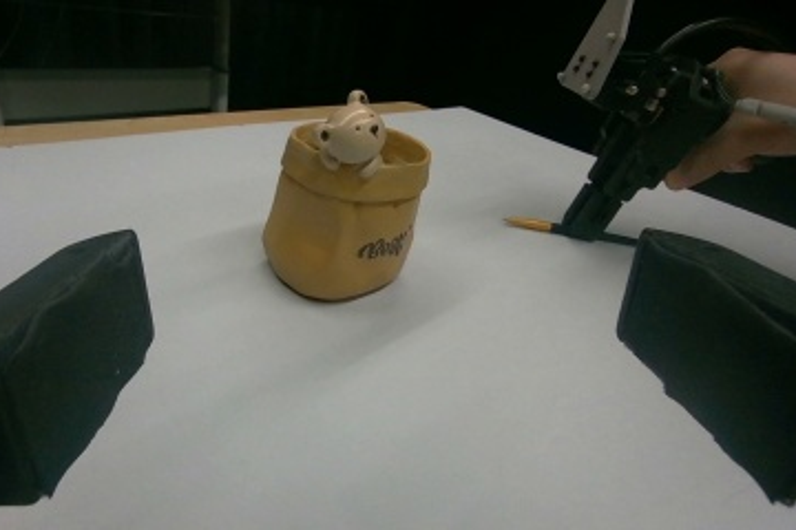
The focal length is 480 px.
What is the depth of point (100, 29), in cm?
175.7
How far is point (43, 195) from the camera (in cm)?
30.5
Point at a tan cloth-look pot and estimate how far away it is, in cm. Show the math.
Pixel: (346, 219)
Edge pixels: (321, 299), (371, 106)
Size in the image = √((371 - 321)² + (299 - 106)²) = 199 px
True size ≈ 10.1 cm
Depth = focal length × true size / size in the image = 480 × 10.1 / 199 = 24.4 cm
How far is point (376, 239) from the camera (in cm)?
24.7
